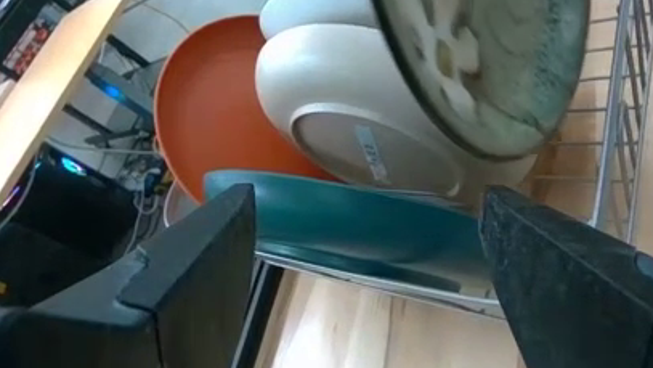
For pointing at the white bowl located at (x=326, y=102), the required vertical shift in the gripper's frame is down.
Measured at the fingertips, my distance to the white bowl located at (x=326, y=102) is 17.7 cm.
